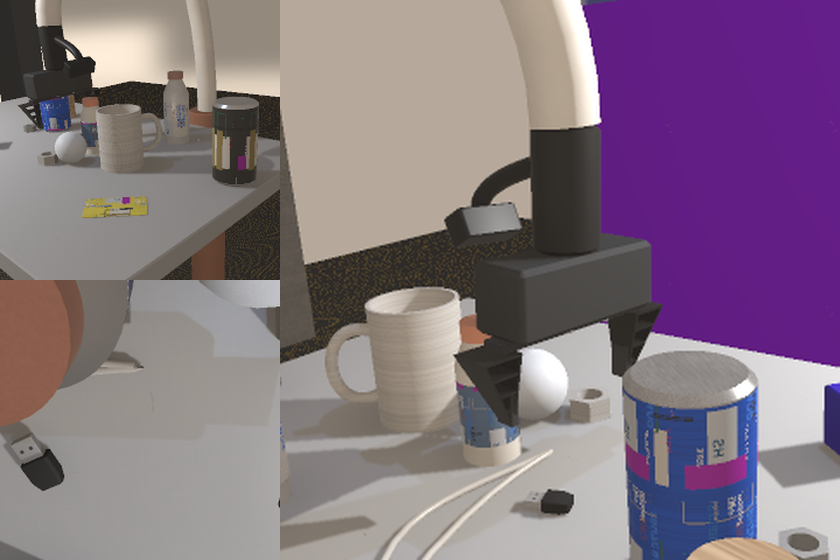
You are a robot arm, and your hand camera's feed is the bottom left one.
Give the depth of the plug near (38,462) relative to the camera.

17.2 cm

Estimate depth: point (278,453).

17.9 cm

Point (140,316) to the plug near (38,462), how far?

8.4 cm

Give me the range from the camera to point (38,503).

19.5 cm

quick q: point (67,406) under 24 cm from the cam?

yes

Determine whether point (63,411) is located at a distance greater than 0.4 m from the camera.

no

